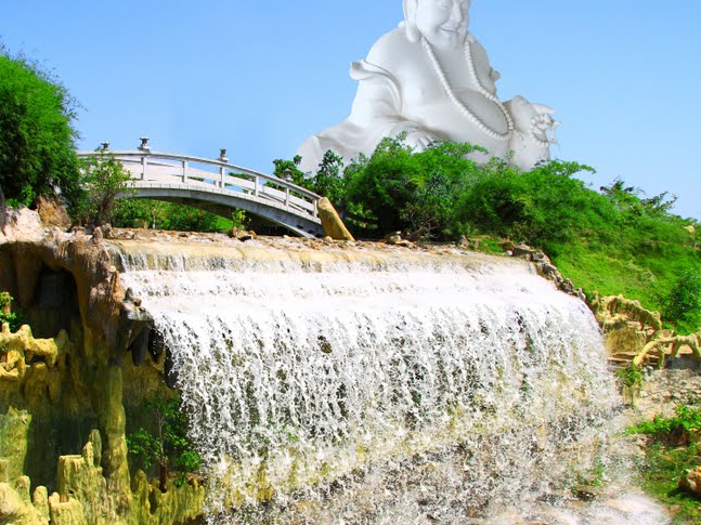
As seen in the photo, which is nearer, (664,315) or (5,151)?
(5,151)

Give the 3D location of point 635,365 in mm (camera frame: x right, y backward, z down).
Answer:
(5697, -16765, 2073)

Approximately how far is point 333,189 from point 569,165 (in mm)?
7040

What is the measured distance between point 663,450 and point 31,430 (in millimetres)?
12065

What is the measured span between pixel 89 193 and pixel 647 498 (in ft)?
34.7

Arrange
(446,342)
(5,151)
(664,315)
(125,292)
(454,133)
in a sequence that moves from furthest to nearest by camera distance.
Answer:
(454,133) → (664,315) → (446,342) → (5,151) → (125,292)

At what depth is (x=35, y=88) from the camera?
10863 mm

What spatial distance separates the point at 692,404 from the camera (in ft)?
57.0

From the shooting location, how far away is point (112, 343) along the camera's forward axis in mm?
8303

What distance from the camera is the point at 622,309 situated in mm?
18775

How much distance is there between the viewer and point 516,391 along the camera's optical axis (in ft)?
43.8

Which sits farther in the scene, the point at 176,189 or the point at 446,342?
the point at 176,189

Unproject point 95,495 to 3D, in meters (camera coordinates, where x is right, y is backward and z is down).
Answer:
(-2.62, -8.19, 2.40)

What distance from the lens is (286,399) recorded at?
9.46m

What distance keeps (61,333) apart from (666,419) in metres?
12.8

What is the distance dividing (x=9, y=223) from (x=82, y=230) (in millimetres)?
1805

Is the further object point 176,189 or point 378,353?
point 176,189

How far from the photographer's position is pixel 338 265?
41.5ft

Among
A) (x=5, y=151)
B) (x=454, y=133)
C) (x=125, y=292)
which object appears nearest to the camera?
(x=125, y=292)

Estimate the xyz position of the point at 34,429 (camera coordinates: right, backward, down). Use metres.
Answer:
(-3.34, -8.38, 1.76)

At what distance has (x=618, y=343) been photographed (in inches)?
690

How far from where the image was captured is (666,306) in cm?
2119

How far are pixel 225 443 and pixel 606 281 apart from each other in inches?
602
